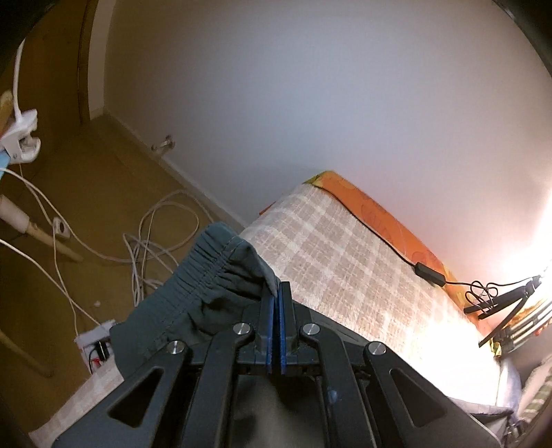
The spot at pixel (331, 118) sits 33.3 centimetres from the camera.
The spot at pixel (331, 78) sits 28.8 centimetres from the camera.
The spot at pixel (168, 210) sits 63.9 centimetres from the camera.
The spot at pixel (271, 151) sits 44.7 centimetres from the camera.
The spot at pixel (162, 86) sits 51.2 centimetres from the camera.
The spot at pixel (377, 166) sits 33.2 centimetres from the camera.
